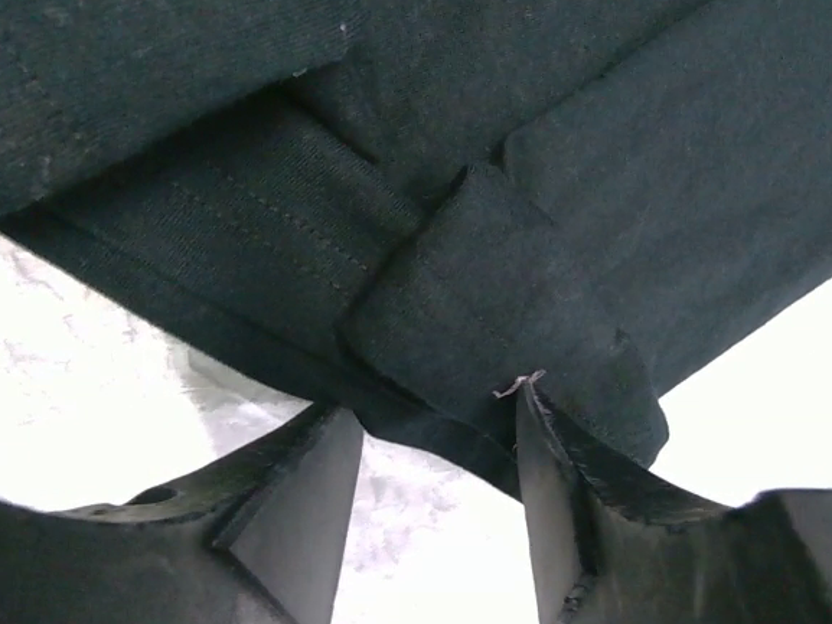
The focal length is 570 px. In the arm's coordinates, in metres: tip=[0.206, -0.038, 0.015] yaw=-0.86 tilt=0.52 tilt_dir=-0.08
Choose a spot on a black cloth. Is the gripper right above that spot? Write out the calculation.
Black cloth: at (581, 182)
Going straight down, the gripper lands at: (436, 394)
Error right in the picture ≈ 0.041 m
Error up in the picture ≈ 0.051 m
Picture right, in the arm's axes = (cos(yaw), sin(yaw)) = (cos(-0.86), sin(-0.86)) = (0.652, -0.758)
Picture up, in the arm's axes = (-sin(yaw), cos(yaw)) = (0.758, 0.652)
Move = error right × picture right + error up × picture up = 0.041 × (0.652, -0.758) + 0.051 × (0.758, 0.652) = (0.065, 0.002) m
Goal = tip + move = (0.206, -0.038) + (0.065, 0.002) = (0.271, -0.036) m
Distance to move = √(0.065² + 0.002²) = 0.065 m
Lined up (within 0.02 m)? 0.065 ≥ 0.02, so no
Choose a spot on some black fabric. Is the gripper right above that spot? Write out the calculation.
Black fabric: at (97, 68)
Going straight down, the gripper lands at: (436, 394)
Error right in the picture ≈ -0.054 m
Error up in the picture ≈ 0.082 m
Picture right, in the arm's axes = (cos(yaw), sin(yaw)) = (cos(-0.86), sin(-0.86)) = (0.652, -0.758)
Picture up, in the arm's axes = (-sin(yaw), cos(yaw)) = (0.758, 0.652)
Move = error right × picture right + error up × picture up = -0.054 × (0.652, -0.758) + 0.082 × (0.758, 0.652) = (0.027, 0.094) m
Goal = tip + move = (0.206, -0.038) + (0.027, 0.094) = (0.233, 0.056) m
Distance to move = √(0.027² + 0.094²) = 0.098 m
Lined up (within 0.02 m)? 0.098 ≥ 0.02, so no
